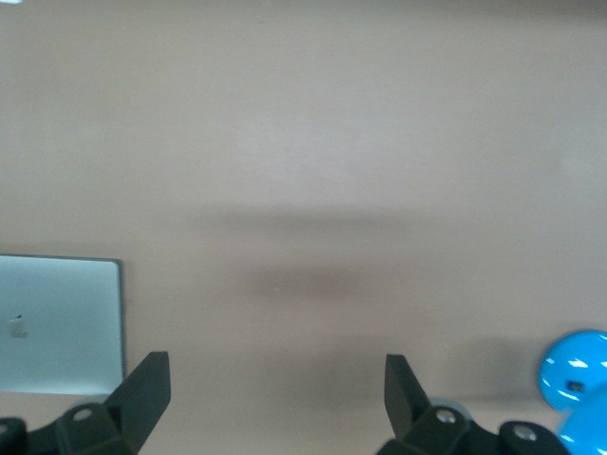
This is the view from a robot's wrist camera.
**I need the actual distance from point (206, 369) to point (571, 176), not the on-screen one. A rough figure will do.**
60 centimetres or so.

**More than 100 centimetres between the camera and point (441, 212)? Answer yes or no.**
no

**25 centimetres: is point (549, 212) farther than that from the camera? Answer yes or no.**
yes

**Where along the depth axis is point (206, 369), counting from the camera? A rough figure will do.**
Roughly 55 centimetres.

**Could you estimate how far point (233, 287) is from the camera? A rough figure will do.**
Depth: 54 centimetres.

